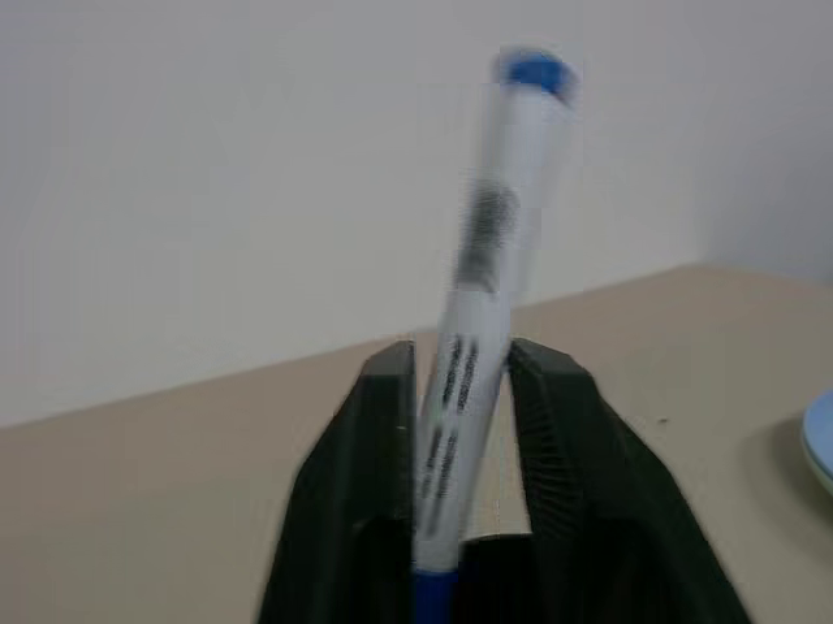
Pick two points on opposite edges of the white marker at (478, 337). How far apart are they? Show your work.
Real span ≈ 1.3 cm
Opposite edges: (440, 329), (509, 344)
Span in the image = √((509 − 440)² + (344 − 329)²) = 71 px
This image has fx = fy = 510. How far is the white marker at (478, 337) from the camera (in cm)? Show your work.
Distance from the camera = focal length × real span ÷ span in the image = 510 × 1.3 ÷ 71 = 9.3 cm
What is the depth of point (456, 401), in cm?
9.6
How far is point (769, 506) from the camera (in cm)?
27.6
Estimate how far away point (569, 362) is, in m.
0.085
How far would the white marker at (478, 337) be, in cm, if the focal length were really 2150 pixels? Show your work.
Distance from the camera = focal length × real span ÷ span in the image = 2150 × 1.3 ÷ 71 = 39.4 cm
